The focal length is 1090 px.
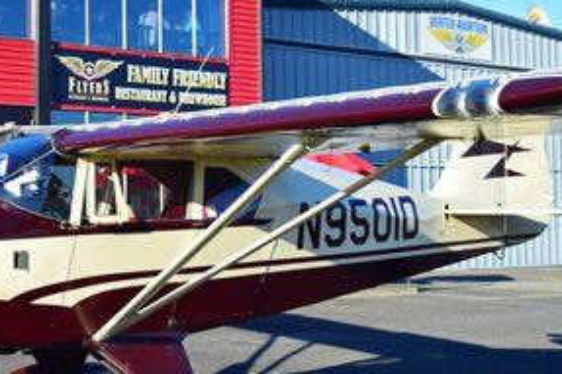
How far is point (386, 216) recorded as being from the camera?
32.9 feet

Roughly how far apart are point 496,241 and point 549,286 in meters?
14.0

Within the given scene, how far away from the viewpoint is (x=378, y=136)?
7.62m

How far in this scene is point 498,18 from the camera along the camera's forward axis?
31.9 m

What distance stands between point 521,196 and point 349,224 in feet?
7.33

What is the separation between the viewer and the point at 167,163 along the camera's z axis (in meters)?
8.52

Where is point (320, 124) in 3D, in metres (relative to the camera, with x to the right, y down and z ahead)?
(0.25, -0.40, 7.03)

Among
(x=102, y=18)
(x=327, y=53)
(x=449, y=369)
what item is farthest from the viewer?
(x=327, y=53)

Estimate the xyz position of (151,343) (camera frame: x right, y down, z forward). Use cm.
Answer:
(-94, 114, 801)

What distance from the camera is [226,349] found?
42.9ft

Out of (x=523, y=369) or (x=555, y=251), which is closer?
(x=523, y=369)

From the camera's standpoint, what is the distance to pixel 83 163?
317 inches

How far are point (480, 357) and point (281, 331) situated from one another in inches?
119

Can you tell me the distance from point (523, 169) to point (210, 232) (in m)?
4.49

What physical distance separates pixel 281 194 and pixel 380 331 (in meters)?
6.38

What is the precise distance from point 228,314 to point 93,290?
1.34m

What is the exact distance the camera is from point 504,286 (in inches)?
951

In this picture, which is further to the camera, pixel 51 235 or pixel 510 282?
pixel 510 282

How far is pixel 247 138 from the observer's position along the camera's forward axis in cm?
757

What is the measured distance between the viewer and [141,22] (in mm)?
22355

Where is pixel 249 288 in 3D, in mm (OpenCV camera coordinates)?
(-259, 832, 9016)

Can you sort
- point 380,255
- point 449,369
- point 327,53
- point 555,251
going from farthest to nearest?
point 555,251, point 327,53, point 449,369, point 380,255

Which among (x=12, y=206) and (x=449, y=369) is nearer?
(x=12, y=206)
